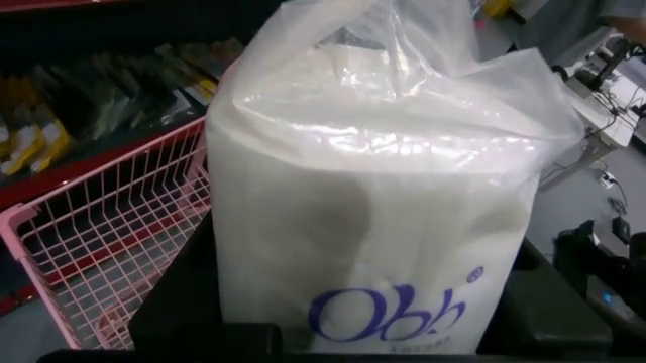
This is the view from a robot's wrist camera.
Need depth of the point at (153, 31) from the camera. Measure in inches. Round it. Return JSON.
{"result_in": 37}
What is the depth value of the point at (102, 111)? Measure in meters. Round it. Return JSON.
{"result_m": 0.78}
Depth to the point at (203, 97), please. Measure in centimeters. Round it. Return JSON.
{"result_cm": 93}
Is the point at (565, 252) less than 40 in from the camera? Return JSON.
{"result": false}
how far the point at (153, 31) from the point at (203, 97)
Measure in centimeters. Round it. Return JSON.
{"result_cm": 24}
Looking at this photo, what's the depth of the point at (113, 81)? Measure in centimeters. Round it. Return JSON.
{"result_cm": 83}
